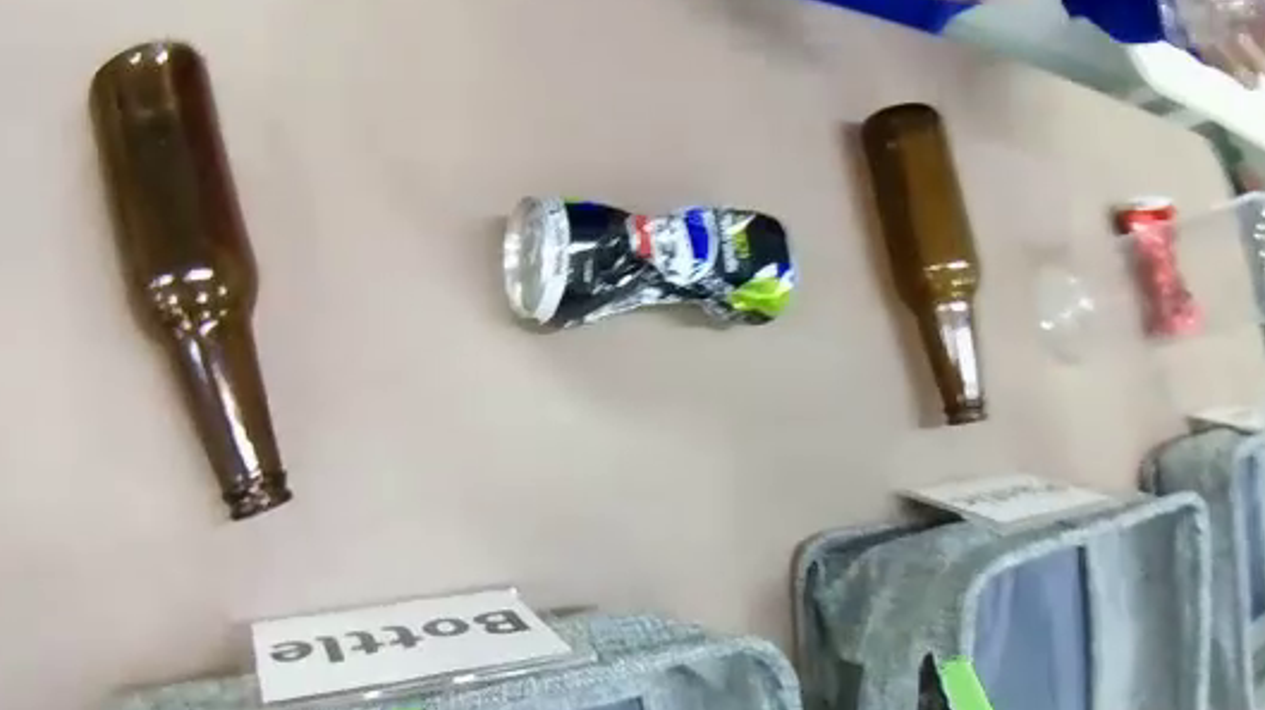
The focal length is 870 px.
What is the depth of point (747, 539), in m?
0.44
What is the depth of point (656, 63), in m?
0.44
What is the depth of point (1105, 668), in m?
0.54
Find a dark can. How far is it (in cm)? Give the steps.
Location: (644, 264)
Edge pixels: (503, 265), (792, 265)
Size in pixels = 792 - 503 = 289 px
Physical size: about 13.5 cm
Depth = focal length * physical size / size in pixels = 870 * 13.5 / 289 = 40.6 cm
